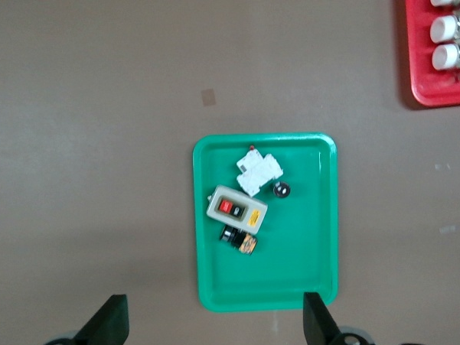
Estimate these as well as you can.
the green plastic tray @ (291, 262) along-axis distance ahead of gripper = 40.7 centimetres
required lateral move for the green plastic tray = Right
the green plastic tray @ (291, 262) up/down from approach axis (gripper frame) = 12.1 centimetres down
